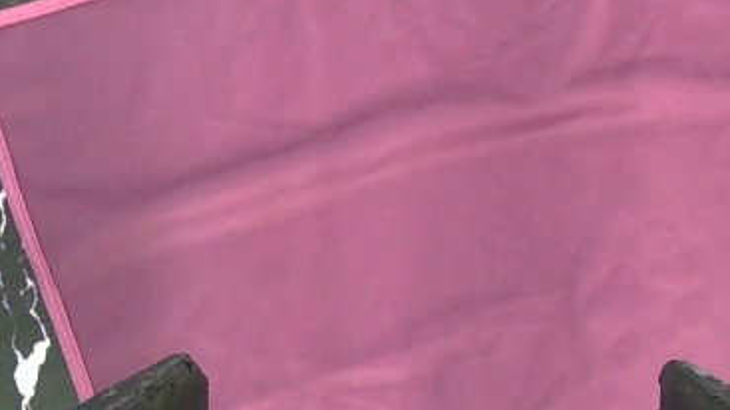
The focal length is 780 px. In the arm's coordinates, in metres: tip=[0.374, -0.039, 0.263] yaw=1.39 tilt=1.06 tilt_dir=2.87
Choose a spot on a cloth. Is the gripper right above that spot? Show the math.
Cloth: pixel (454, 158)
Where the gripper would land: (365, 404)
Gap right in the picture ≈ 0.044 m
Gap up in the picture ≈ 0.132 m
Picture right, in the arm's axes = (cos(yaw), sin(yaw)) = (cos(1.39), sin(1.39)) = (0.180, 0.984)
Picture up, in the arm's axes = (-sin(yaw), cos(yaw)) = (-0.984, 0.180)
Move = gap right × picture right + gap up × picture up = 0.044 × (0.180, 0.984) + 0.132 × (-0.984, 0.180) = (-0.122, 0.067) m
Target = tip + move = (0.374, -0.039) + (-0.122, 0.067) = (0.252, 0.028) m
Length of the move = √((-0.122)² + 0.067²) = 0.139 m
Lined up (within 0.02 m)? 0.139 ≥ 0.02, so no
